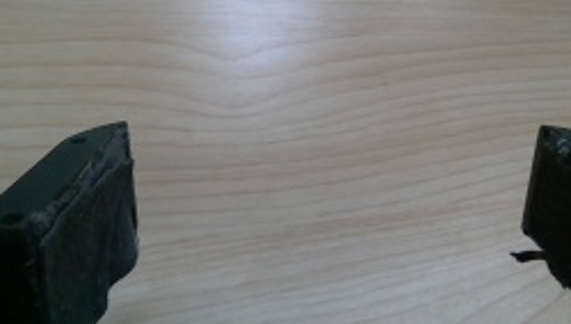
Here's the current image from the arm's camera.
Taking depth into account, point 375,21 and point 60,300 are 7.1 inches apart.
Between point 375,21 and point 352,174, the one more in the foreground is point 352,174.
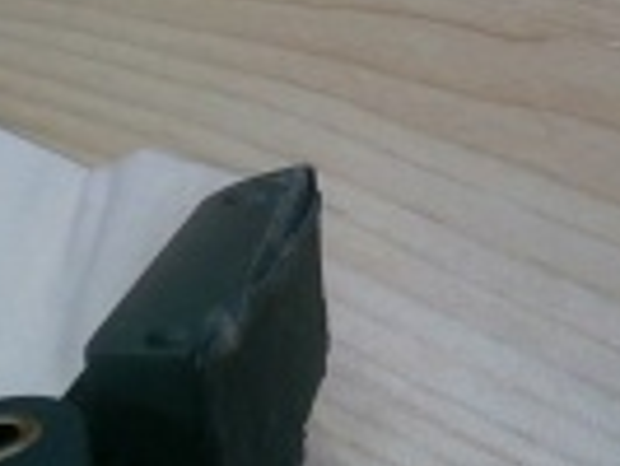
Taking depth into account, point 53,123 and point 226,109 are 1.5 inches apart.
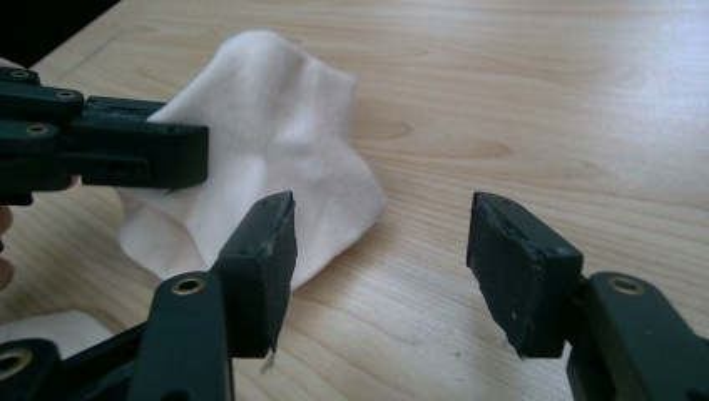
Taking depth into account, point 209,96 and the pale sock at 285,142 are 1.1 inches apart.
